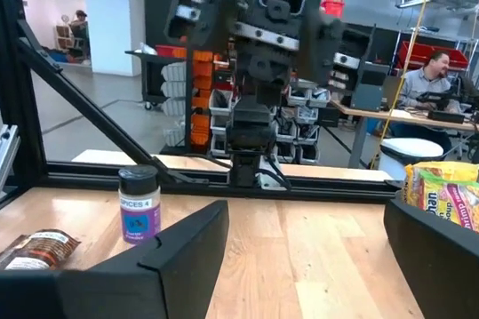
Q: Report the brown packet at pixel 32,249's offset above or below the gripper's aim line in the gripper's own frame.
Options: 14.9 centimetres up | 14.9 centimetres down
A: 14.9 centimetres down
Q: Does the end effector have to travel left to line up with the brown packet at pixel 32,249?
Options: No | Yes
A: Yes
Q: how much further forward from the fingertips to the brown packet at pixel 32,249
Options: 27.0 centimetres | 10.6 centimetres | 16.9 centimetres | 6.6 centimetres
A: 16.9 centimetres
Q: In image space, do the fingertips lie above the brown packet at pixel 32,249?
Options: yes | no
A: yes
